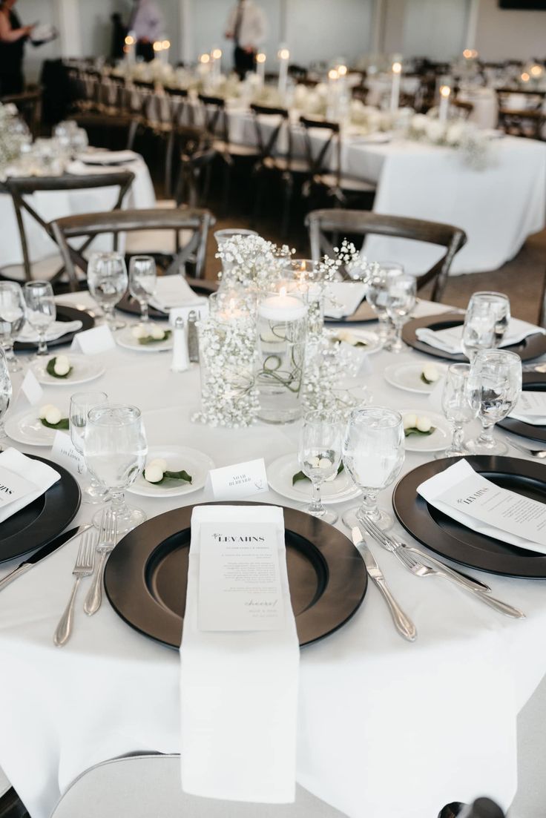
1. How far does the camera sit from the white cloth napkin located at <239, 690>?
52.6 inches
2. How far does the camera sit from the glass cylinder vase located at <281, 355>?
72.7 inches
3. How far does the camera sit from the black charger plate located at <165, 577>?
58.0 inches
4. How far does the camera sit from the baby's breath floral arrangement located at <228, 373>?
72.4 inches
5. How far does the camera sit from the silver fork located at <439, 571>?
58.9 inches
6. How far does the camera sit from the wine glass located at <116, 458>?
60.2 inches
